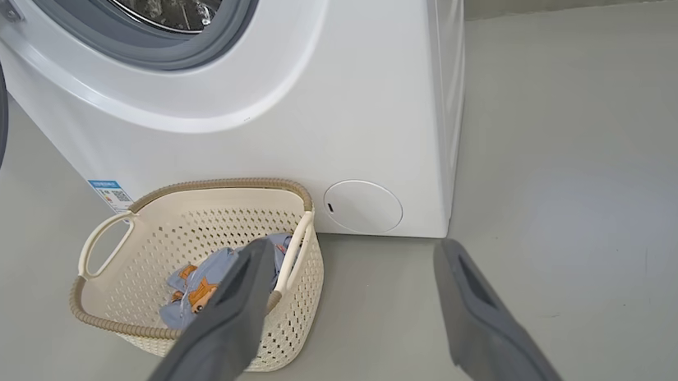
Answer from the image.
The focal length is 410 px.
Question: Say the depth of pixel [495, 259]. (in inches)
Answer: 20.5

Question: Give the depth of pixel [283, 155] relative to the camera. (in inches)
Answer: 19.8

Question: Tell me the distance from the camera to pixel [505, 20]. (in inches)
Answer: 39.4

Question: Would you say pixel [295, 280] or pixel [126, 94] is farther from the camera?
Answer: pixel [126, 94]

Question: Can you tell how far pixel [352, 314] is from the camera? (in inches)
Answer: 20.3

